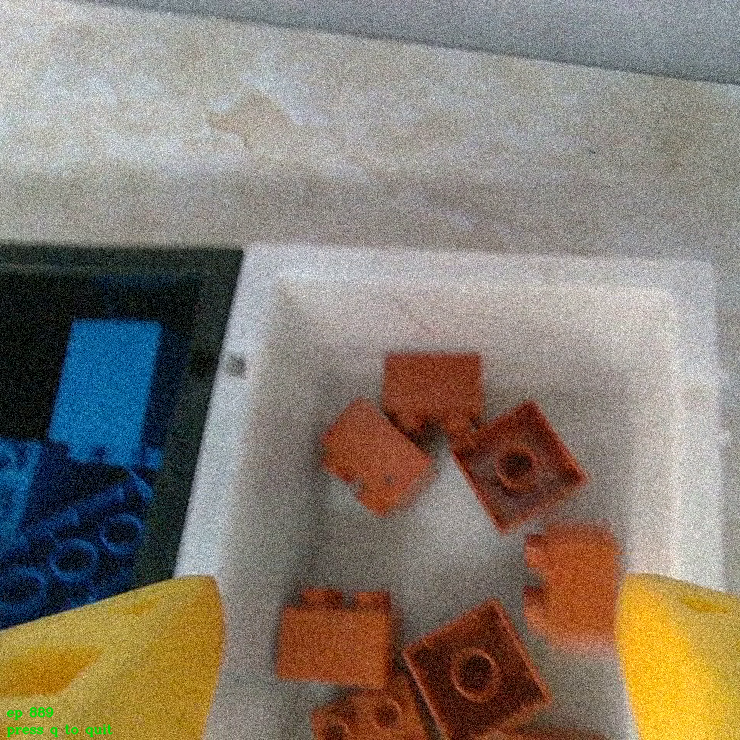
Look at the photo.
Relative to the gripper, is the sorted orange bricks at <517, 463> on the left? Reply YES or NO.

NO

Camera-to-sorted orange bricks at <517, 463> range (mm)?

190 mm

